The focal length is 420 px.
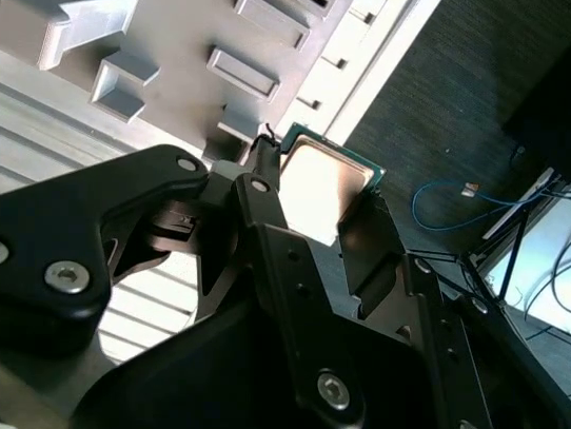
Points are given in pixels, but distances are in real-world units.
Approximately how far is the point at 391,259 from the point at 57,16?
0.191 metres

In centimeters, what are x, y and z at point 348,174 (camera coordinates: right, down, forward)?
(2.2, -1.4, 14.6)

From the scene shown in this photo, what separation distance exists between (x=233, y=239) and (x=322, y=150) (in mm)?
53

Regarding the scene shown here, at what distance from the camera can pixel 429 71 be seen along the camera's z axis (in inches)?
46.09

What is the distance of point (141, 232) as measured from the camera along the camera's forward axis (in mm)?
104

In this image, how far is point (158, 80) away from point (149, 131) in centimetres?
5.0

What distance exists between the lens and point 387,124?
125.4 centimetres

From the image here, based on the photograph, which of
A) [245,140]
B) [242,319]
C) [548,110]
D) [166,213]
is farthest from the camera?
[548,110]

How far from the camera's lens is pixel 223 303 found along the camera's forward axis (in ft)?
0.318

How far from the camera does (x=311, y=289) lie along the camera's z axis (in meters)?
0.082

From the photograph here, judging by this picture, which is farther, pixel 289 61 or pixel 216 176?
pixel 289 61

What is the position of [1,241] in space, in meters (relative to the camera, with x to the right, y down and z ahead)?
(-0.045, 0.004, 0.065)

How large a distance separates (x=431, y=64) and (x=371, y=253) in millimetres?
1179

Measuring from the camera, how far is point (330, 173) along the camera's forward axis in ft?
0.479

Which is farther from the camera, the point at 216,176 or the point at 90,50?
the point at 90,50

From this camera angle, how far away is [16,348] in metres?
0.062

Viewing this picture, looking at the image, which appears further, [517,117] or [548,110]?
[517,117]

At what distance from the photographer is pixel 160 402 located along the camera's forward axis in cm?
5.7

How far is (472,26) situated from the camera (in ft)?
3.637

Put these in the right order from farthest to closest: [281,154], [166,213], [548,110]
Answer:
[548,110] → [281,154] → [166,213]

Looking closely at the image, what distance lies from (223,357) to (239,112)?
1.021ft

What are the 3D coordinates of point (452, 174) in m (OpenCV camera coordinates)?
(0.537, -0.129, 1.335)

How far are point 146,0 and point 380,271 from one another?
291 millimetres
